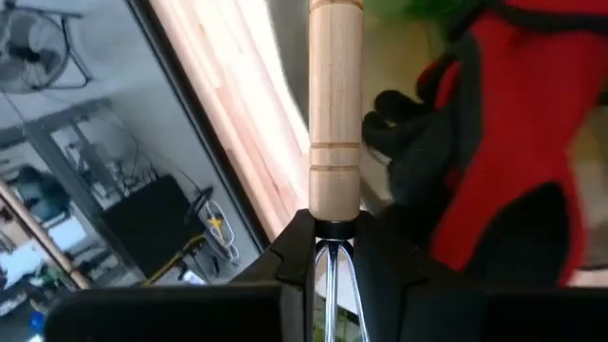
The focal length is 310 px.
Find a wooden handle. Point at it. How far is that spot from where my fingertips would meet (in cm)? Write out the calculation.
Where the fingertips would meet: at (335, 227), depth ~ 11.0 cm
Wooden handle: at (330, 41), depth ~ 8.7 cm
Ahead = object depth - fingertip depth = 8.7 - 11.0 = -2.3 cm
Right of the fingertips ~ -0.3 cm
Down from the fingertips ~ -5.7 cm
Total distance = sqrt(ahead**2 + right**2 + down**2) = sqrt((-2.3)**2 + (-0.3)**2 + (-5.7)**2) = 6.2 cm
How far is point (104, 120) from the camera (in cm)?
250.9
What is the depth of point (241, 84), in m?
0.347
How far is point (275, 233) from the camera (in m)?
0.461
